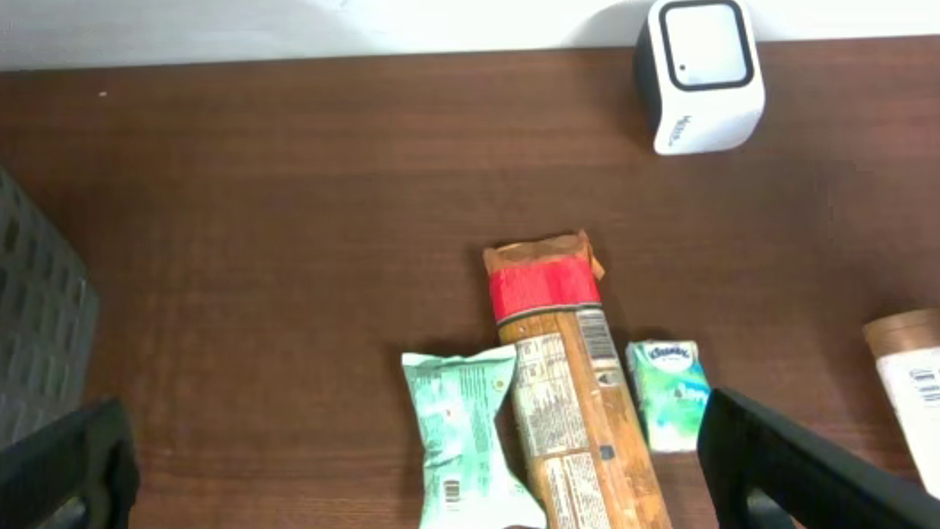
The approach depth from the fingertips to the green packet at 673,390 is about 24.5 cm.
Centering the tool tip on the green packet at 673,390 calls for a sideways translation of 18.0 cm to the right.
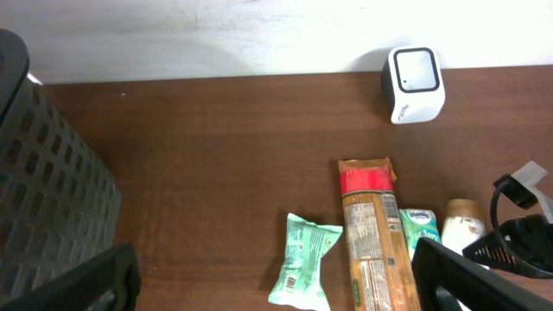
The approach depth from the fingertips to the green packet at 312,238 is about 24.5 cm.
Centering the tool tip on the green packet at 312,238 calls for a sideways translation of 5.0 cm to the right.
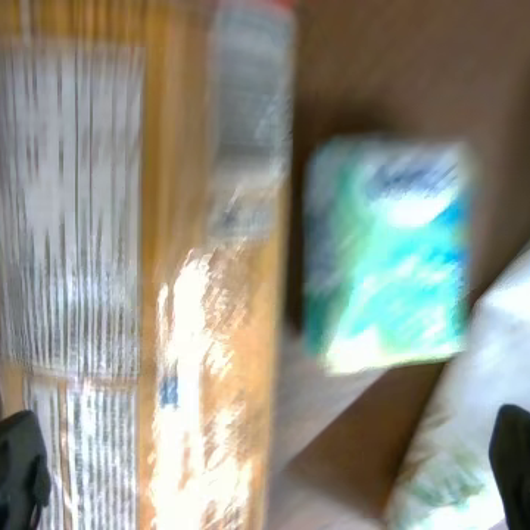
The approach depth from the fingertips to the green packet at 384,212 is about 5.6 cm.
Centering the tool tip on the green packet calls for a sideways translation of 3.2 cm to the right.
